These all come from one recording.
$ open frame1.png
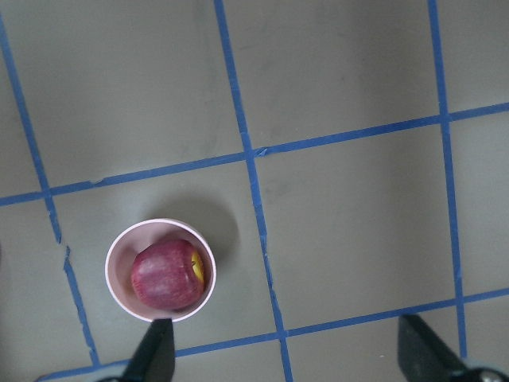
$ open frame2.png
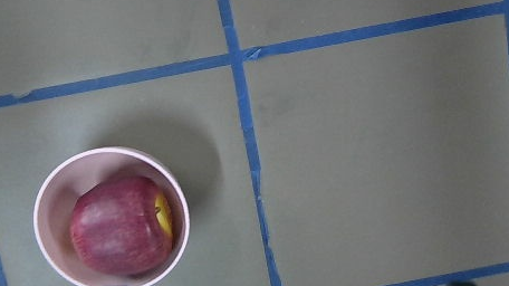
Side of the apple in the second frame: left.
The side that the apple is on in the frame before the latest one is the left.
